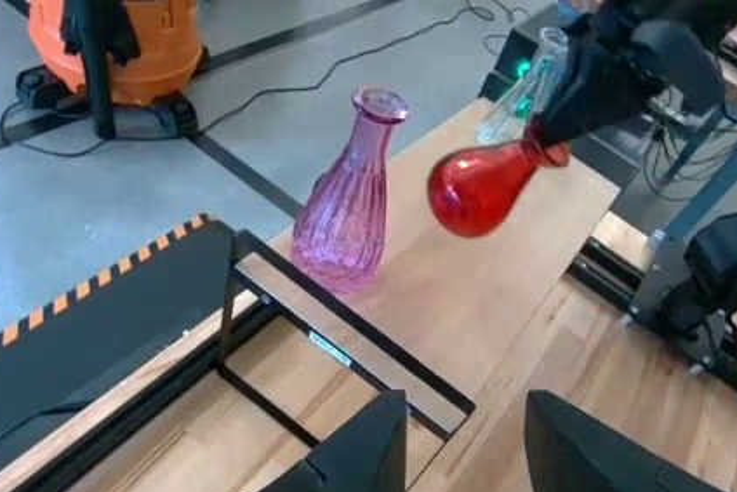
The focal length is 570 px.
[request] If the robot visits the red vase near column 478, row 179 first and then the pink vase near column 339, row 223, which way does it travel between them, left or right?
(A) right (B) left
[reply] B
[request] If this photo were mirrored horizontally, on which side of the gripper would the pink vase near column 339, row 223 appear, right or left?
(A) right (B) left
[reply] A
